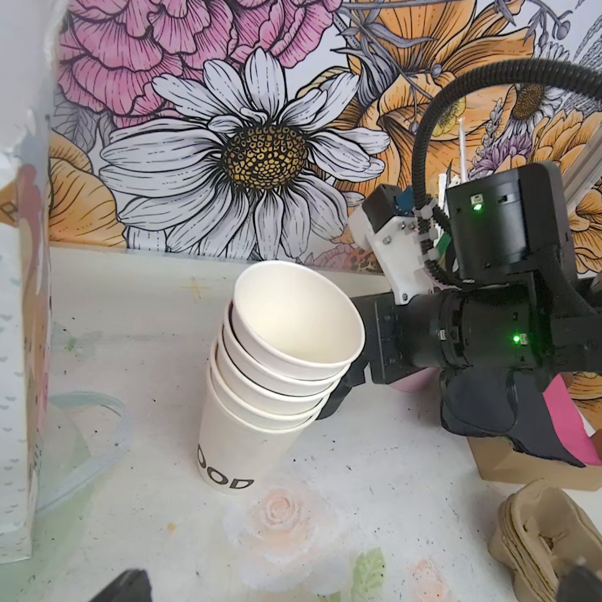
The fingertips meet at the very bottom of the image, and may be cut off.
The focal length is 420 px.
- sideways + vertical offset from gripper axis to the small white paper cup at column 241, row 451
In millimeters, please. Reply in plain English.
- To center the small white paper cup at column 241, row 451 on the tool axis, the gripper moves 87 mm to the left and 108 mm down.
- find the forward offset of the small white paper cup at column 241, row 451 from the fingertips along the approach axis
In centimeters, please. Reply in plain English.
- The gripper's remaining advance to be level with the small white paper cup at column 241, row 451 is 18.4 cm.
